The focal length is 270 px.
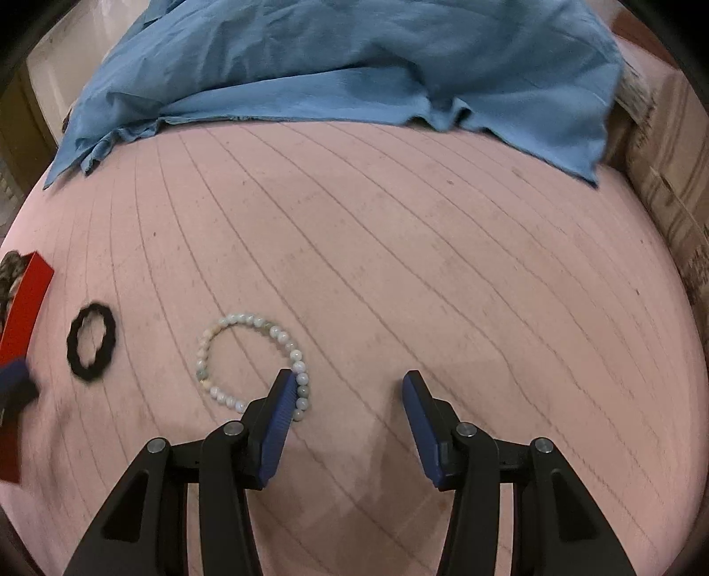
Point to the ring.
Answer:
(92, 348)

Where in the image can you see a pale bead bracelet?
[248,318]

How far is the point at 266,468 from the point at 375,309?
95 millimetres

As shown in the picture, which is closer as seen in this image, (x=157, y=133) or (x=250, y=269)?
(x=250, y=269)

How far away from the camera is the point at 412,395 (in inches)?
4.05

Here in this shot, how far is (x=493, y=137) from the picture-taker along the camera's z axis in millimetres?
244

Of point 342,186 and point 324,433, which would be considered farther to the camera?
point 342,186

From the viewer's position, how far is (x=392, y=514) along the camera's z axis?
95 mm

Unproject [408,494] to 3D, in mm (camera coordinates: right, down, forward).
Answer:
(26, 84, 100)

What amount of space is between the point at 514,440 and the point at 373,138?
0.854 feet

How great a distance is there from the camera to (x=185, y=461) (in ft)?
0.20

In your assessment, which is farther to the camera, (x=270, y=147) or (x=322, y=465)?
(x=270, y=147)

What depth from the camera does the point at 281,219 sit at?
170 mm

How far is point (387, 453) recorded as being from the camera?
4.29 inches

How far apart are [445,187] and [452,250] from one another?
66mm

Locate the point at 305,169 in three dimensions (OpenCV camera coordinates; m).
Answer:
(-0.036, -0.110, 0.196)

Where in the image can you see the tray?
(27,293)

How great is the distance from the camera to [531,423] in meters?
0.11

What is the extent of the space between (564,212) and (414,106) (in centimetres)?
19.7

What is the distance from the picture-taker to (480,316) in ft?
0.46
